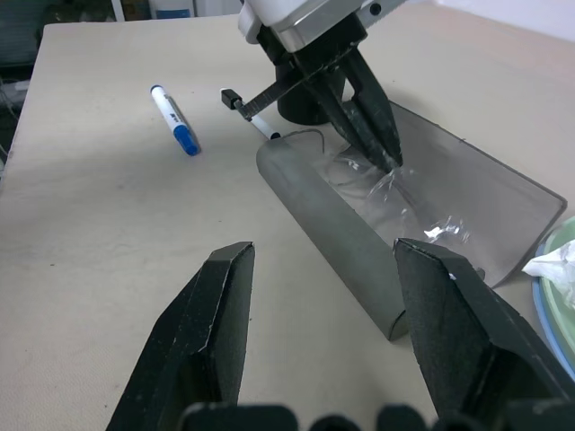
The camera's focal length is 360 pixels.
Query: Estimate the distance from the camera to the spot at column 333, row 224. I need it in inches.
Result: In this image, the depth of the spot at column 333, row 224 is roughly 7.1 inches.
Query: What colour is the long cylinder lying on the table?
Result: Grey
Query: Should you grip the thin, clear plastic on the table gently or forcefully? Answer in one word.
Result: Gently
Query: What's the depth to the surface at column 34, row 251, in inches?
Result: The surface at column 34, row 251 sits 7.7 inches from the camera.
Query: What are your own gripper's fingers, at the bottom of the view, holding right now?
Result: Nothing
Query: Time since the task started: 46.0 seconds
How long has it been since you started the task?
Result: It has been 46.0 seconds since I started the task.
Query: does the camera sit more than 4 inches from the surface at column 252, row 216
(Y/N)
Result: Y
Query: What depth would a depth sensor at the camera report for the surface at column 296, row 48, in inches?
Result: Looking through the camera, the surface at column 296, row 48 is about 6.7 inches away.
